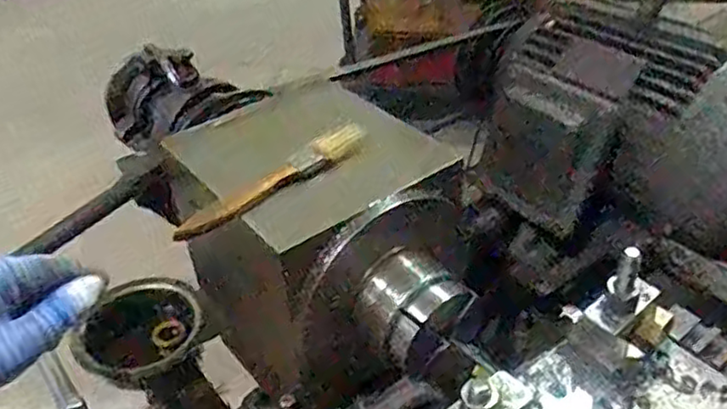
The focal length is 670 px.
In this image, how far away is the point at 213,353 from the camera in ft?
2.30

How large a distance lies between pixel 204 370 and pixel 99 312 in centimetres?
12.3

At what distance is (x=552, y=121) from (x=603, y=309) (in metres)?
0.23

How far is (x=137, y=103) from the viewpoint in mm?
694

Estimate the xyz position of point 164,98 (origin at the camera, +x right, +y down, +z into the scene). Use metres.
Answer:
(-0.208, -0.111, 0.701)

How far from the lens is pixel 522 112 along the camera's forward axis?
61.7 centimetres

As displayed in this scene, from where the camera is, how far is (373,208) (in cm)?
42.7

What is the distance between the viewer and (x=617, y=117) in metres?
0.60

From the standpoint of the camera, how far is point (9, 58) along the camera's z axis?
58.9 centimetres

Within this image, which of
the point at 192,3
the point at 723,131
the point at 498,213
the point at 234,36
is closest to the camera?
the point at 723,131

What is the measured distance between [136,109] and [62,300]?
0.36m

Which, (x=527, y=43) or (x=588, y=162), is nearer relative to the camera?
(x=588, y=162)

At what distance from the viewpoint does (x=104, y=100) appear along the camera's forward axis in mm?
695

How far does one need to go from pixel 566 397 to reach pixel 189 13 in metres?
0.69

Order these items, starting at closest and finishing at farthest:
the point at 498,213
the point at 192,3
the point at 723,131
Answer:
the point at 723,131
the point at 498,213
the point at 192,3

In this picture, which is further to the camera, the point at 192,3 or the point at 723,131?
the point at 192,3

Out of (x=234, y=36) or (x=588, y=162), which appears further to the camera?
(x=234, y=36)

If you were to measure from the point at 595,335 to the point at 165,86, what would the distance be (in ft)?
1.57

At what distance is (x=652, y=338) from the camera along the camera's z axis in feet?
1.44

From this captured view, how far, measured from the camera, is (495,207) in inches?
25.07

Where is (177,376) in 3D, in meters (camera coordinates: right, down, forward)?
(-0.193, 0.178, 0.695)

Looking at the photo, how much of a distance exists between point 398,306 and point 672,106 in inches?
12.94

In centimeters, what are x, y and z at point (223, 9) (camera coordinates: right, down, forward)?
(-20.7, -28.8, 99.2)
